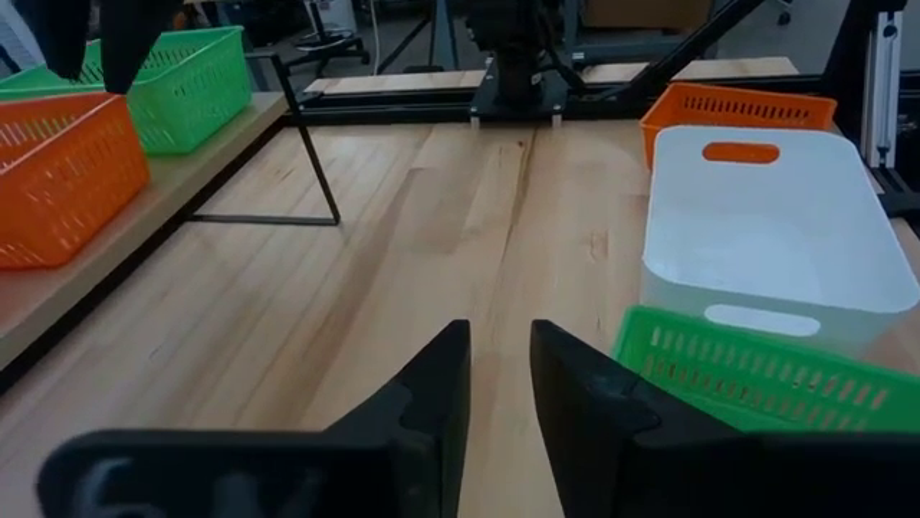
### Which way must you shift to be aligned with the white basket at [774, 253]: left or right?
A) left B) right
B

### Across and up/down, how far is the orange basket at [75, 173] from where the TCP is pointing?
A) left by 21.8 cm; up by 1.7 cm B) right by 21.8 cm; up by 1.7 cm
A

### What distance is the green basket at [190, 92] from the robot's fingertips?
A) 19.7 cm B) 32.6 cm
B

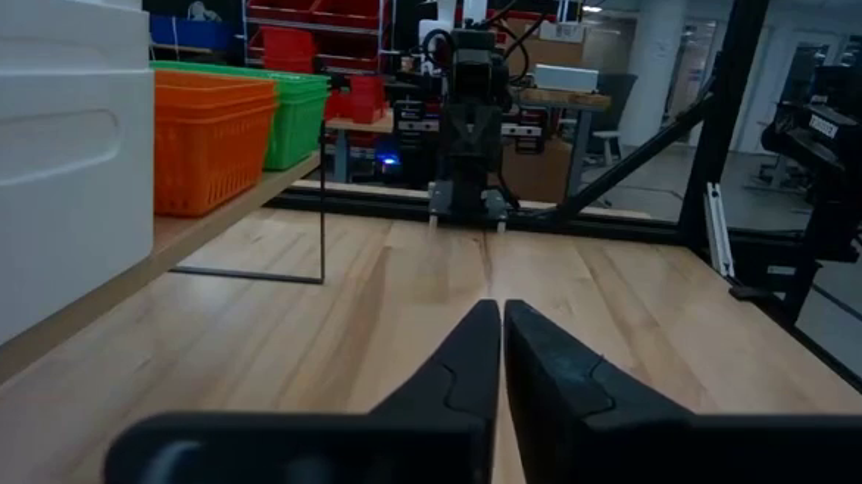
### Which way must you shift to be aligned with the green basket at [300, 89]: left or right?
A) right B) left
B

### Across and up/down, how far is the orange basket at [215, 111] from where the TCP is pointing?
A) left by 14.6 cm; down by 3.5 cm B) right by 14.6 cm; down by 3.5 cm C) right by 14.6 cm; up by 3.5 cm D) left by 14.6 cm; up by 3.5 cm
D

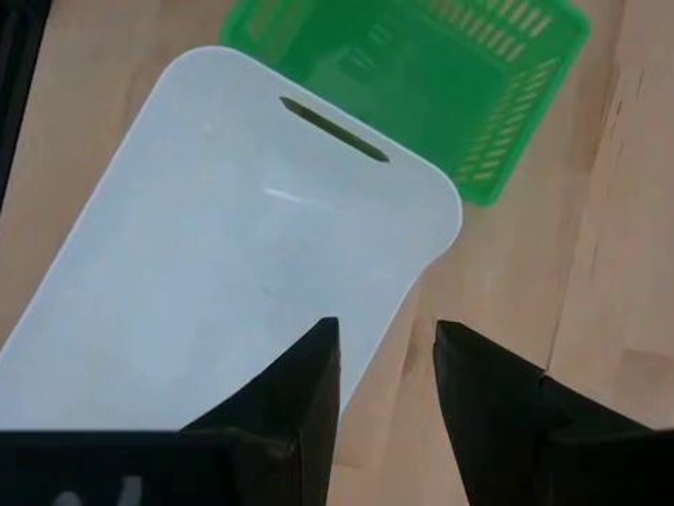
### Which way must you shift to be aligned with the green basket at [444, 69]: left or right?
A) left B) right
B

